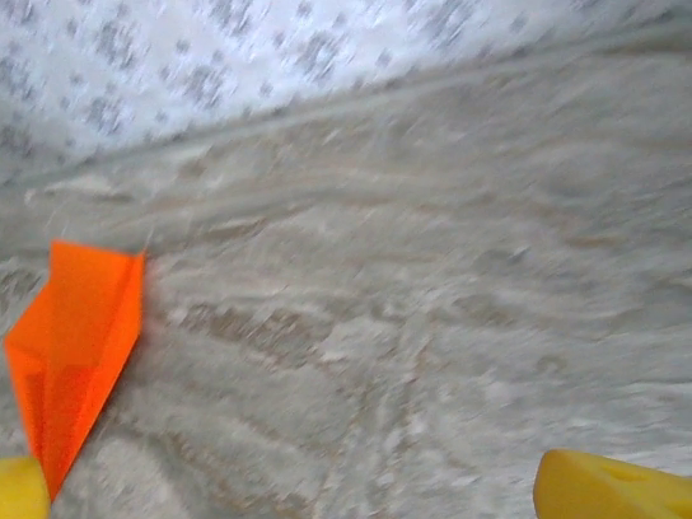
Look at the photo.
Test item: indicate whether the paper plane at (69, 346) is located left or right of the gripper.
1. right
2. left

2.

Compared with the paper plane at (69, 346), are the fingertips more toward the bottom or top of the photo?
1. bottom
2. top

1.

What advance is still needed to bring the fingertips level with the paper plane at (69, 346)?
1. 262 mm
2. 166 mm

1.

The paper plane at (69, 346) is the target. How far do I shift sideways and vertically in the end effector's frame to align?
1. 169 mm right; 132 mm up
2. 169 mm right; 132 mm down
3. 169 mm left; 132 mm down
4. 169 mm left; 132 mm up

3.

